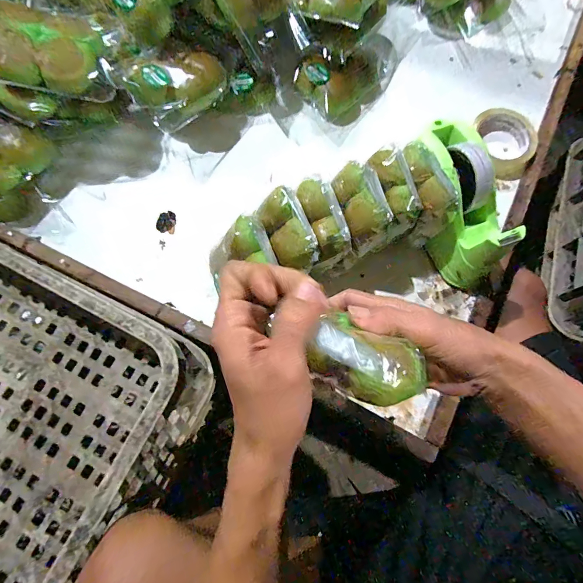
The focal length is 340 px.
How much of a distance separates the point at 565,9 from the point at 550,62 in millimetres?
135

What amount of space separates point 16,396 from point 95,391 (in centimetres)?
10.1

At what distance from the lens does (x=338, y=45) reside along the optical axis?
499 millimetres

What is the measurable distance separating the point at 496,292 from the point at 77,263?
0.573 meters

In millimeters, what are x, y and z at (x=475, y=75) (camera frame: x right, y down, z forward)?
(308, -362, 576)

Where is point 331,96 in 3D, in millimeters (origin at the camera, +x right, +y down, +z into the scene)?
(61, -297, 524)

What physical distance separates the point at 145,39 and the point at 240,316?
0.452 metres

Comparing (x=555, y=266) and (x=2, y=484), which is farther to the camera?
(x=555, y=266)

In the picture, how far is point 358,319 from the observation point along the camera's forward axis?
24.2cm

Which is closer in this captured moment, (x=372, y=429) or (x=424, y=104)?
(x=372, y=429)

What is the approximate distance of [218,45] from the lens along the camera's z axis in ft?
1.569

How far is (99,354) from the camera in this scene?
0.453 metres

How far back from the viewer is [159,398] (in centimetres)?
30.9

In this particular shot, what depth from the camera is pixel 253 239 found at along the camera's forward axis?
0.369m

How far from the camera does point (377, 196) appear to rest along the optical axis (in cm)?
38.2

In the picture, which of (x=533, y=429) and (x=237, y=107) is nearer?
(x=533, y=429)

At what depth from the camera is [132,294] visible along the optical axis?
454mm

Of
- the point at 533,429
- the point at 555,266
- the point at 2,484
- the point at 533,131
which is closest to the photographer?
the point at 533,429

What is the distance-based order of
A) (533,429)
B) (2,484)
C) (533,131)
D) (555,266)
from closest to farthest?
(533,429)
(2,484)
(533,131)
(555,266)

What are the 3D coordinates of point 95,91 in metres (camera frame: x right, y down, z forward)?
(-0.249, -0.254, 0.437)

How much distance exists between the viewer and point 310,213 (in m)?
0.401

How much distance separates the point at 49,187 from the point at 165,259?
0.636 ft

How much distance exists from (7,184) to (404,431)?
0.599 meters
